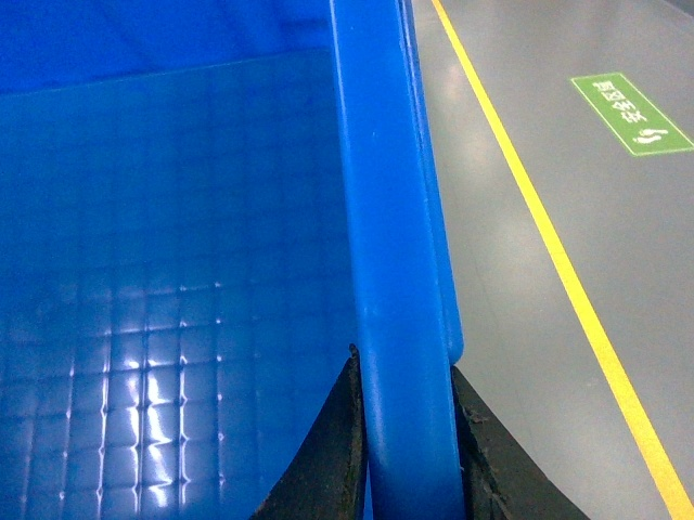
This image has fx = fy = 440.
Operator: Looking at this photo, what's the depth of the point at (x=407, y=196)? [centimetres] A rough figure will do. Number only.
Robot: 8
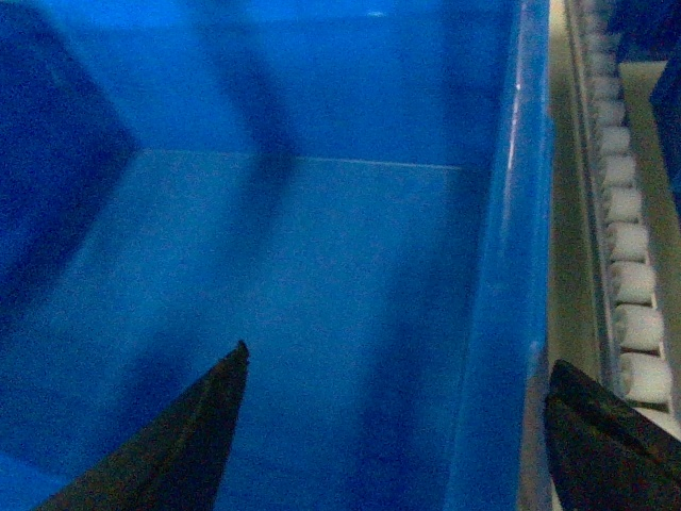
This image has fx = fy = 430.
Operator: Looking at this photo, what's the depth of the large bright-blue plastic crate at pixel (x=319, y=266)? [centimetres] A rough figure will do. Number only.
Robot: 31
